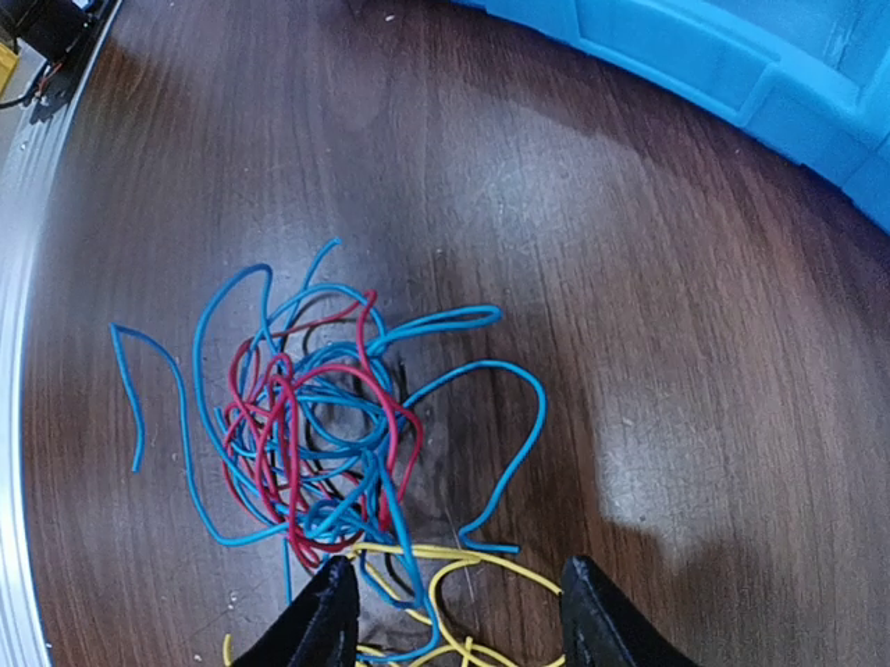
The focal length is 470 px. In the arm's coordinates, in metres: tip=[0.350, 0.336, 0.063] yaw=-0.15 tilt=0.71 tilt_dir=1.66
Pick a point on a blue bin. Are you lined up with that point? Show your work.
Blue bin: pixel (793, 70)
Going straight down, the gripper lands at: (491, 543)
Error right in the image ≈ 0.104 m
Error up in the image ≈ 0.125 m
Image right, in the arm's axes = (cos(yaw), sin(yaw)) = (cos(-0.15), sin(-0.15)) = (0.989, -0.149)
Image up, in the arm's axes = (-sin(yaw), cos(yaw)) = (0.149, 0.989)
Move = error right * image right + error up * image up = 0.104 * (0.989, -0.149) + 0.125 * (0.149, 0.989) = (0.121, 0.108) m
New position = tip + move = (0.350, 0.336) + (0.121, 0.108) = (0.471, 0.444) m
Length of the move = sqrt(0.121^2 + 0.108^2) = 0.162 m
Lined up (within 0.02 m)? 0.162 >= 0.02, so no
